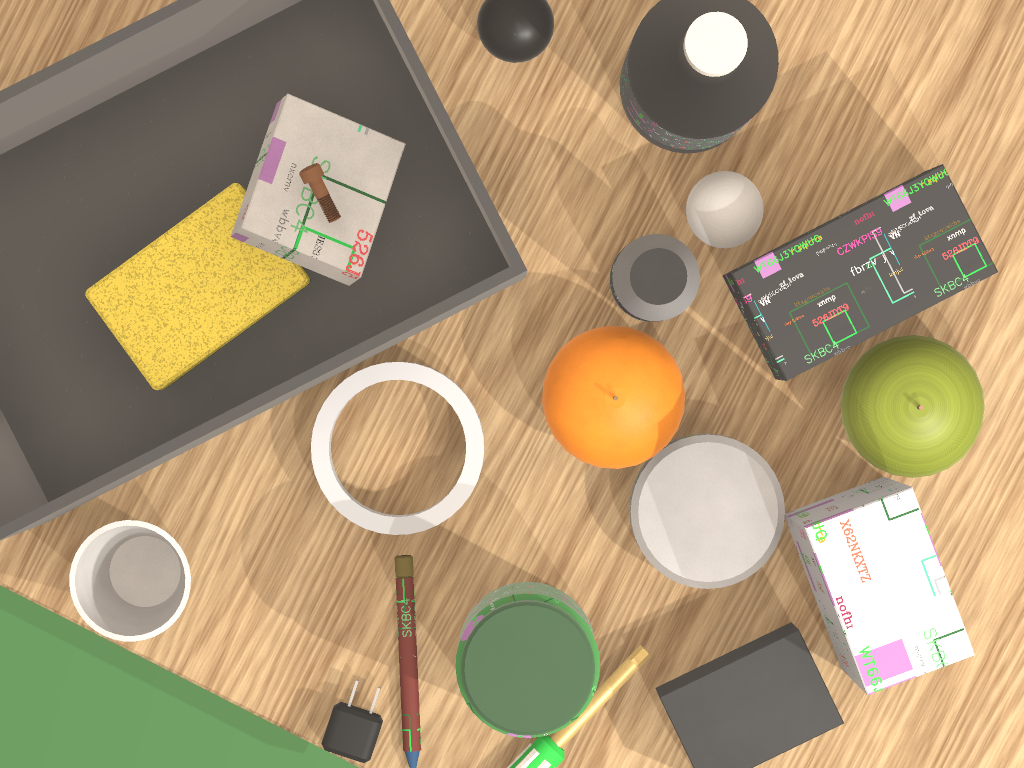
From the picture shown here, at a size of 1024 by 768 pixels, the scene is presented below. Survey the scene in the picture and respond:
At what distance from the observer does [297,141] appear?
208.1 centimetres

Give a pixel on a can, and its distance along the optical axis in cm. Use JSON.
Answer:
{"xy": [707, 511], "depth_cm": 209.4}

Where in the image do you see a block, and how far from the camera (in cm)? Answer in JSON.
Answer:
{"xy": [750, 703], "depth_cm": 207.5}

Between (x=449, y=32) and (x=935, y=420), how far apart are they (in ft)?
1.140

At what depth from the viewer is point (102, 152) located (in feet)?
6.968

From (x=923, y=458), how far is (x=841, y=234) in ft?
0.432

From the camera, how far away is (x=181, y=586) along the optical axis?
2.085m

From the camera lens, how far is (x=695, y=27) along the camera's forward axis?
1.825 meters

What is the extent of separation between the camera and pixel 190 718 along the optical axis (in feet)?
9.159

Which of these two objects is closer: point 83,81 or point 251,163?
point 83,81

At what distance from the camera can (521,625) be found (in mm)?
2005

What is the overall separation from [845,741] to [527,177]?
0.362 metres

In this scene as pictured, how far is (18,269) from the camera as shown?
2.125m

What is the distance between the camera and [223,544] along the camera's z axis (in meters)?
2.129

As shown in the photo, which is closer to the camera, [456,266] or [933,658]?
[933,658]

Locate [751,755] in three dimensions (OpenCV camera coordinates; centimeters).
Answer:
(13.0, 20.2, 207.5)

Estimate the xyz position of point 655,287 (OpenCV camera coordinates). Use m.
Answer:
(0.076, -0.051, 2.014)

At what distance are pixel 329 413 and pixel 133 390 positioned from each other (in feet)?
0.371
